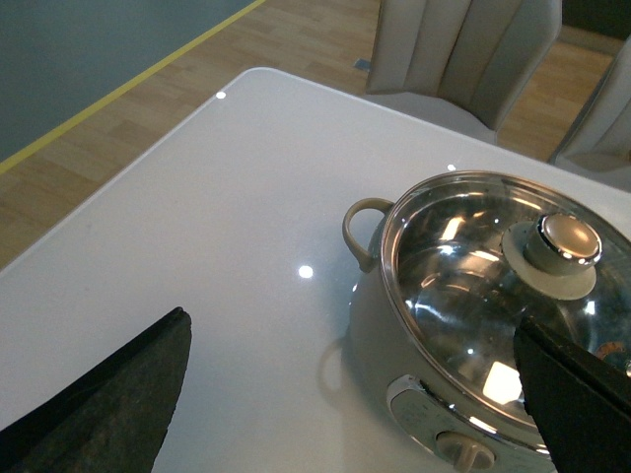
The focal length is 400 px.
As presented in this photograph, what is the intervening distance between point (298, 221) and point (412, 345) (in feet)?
0.95

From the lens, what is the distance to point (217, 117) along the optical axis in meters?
0.65

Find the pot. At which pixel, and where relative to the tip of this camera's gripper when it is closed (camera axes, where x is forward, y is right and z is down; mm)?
(415,354), offset (163, 59, 54)

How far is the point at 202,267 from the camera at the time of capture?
18.29 inches

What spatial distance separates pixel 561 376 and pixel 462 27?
4.360 ft

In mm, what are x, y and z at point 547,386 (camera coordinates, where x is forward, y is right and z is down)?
(88, 52, 33)

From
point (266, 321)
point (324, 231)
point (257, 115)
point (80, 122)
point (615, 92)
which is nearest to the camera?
point (266, 321)

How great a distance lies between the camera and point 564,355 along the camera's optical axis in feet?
0.27

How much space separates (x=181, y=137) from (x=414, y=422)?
515 mm

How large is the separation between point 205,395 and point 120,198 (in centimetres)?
28.8

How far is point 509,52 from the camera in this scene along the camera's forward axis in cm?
109.7

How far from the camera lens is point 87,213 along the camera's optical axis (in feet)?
1.61

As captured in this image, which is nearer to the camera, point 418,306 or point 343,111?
point 418,306

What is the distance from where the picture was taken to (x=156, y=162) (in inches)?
22.35

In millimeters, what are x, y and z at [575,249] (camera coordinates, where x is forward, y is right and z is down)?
(257, 172, 5)

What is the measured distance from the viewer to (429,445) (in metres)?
0.30

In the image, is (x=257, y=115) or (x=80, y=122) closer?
(x=257, y=115)

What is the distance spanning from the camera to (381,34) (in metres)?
1.18
